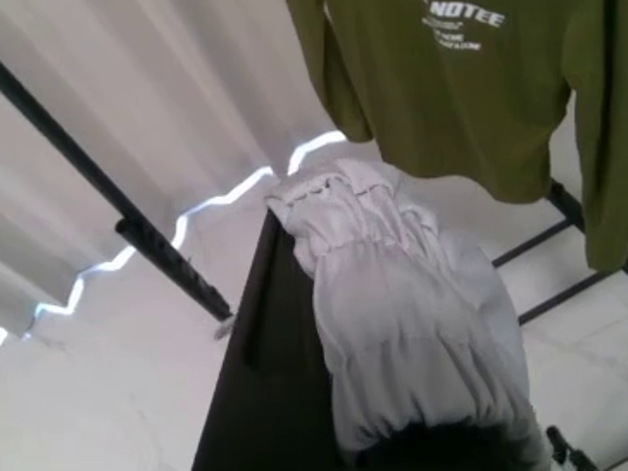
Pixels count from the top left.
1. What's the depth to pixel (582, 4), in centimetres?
It's 55.0 cm away.
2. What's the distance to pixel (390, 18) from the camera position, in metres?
Close to 0.692 m.
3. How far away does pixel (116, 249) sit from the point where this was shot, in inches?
It's 65.9 in away.
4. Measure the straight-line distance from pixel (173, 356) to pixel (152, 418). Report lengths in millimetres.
I get 162 mm.
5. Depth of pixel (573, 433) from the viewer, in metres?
1.083 m from the camera.
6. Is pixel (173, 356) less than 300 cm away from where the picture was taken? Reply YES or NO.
YES
